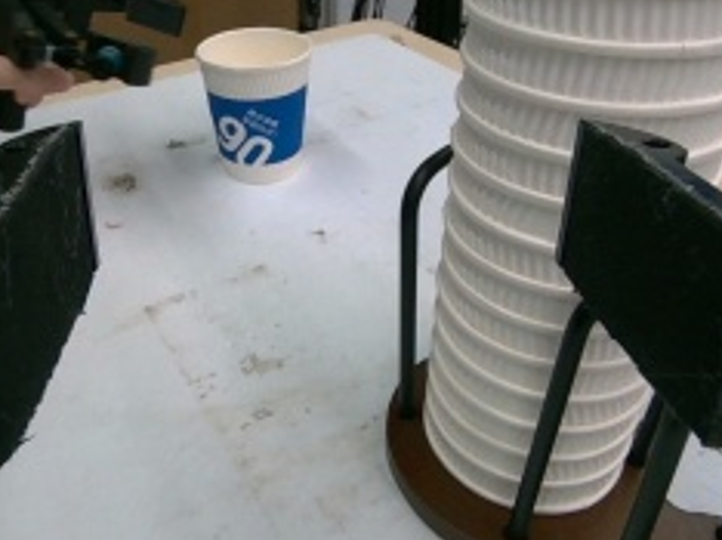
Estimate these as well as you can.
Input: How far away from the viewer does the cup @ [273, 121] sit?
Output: 0.449m or so.
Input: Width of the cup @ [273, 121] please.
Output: I'd put it at 0.062m.
